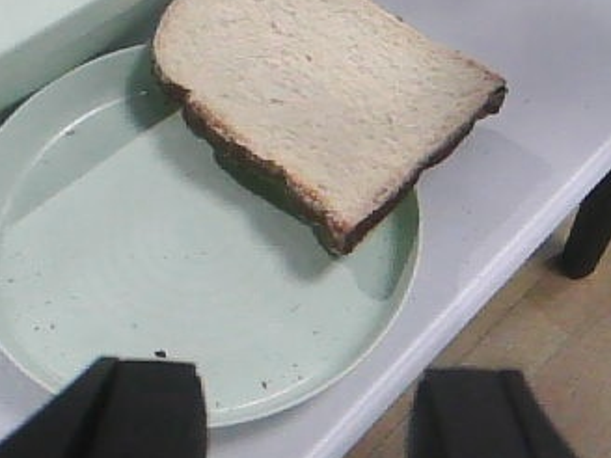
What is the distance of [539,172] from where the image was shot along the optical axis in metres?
0.42

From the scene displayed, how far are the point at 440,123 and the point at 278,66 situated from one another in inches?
2.93

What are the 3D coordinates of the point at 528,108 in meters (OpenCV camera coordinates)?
(0.107, -0.058, 0.440)

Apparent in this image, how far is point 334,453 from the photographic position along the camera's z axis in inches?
13.76

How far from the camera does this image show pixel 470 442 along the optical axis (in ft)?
0.32

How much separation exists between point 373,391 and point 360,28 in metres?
0.16

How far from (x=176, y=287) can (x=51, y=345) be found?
0.174 feet

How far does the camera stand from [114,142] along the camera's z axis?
1.343 ft

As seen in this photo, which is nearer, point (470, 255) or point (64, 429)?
point (64, 429)

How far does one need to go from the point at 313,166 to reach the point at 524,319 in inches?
39.23

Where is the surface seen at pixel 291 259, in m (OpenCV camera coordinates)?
(-0.006, 0.013, 0.384)

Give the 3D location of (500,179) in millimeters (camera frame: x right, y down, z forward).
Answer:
(89, -23, 416)

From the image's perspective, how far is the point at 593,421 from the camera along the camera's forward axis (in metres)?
1.23

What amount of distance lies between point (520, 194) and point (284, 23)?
13.2 cm

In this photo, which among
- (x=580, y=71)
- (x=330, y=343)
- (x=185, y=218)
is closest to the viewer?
(x=330, y=343)

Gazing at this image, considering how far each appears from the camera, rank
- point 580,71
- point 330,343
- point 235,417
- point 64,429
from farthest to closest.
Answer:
point 580,71
point 330,343
point 235,417
point 64,429

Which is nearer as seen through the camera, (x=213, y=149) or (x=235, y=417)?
(x=235, y=417)

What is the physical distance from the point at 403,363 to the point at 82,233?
144 millimetres

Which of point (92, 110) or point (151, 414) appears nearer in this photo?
point (151, 414)

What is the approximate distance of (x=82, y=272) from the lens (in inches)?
14.73

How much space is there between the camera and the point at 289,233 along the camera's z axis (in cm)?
39.1

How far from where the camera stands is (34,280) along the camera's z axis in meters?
0.37

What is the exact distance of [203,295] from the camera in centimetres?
37.3
